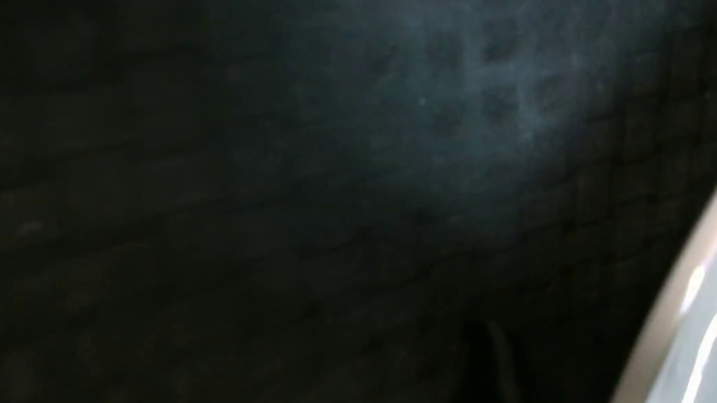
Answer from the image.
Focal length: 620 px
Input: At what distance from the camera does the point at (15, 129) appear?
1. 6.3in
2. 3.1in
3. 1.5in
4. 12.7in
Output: 2. 3.1in
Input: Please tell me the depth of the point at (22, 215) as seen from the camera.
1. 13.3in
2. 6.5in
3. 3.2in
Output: 3. 3.2in
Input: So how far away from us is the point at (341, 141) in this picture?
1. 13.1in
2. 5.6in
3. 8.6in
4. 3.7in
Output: 4. 3.7in
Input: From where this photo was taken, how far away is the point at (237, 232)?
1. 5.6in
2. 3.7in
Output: 2. 3.7in
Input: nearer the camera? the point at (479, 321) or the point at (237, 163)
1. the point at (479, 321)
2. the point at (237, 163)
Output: 2. the point at (237, 163)
